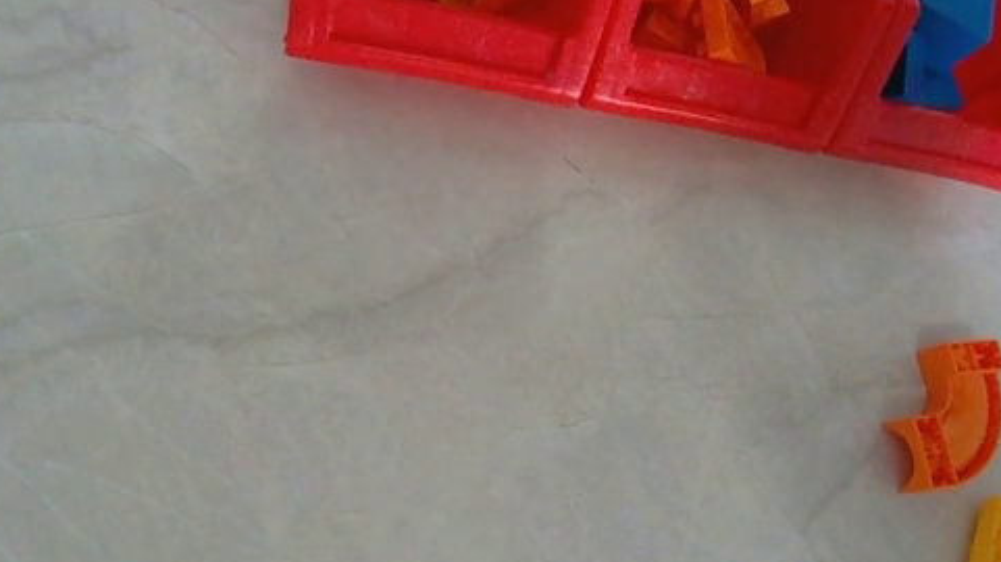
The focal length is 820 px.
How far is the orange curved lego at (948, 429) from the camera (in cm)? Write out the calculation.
True size ~ 6.5 cm
Edges: (941, 345), (953, 486)
Size in pixels = sqrt((953 - 941)**2 + (486 - 345)**2) = 142 px
Depth = focal length * true size / size in pixels = 820 * 6.5 / 142 = 37.5 cm
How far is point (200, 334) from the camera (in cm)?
29.3
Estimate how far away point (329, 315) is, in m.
0.31
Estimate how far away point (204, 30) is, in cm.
32.8
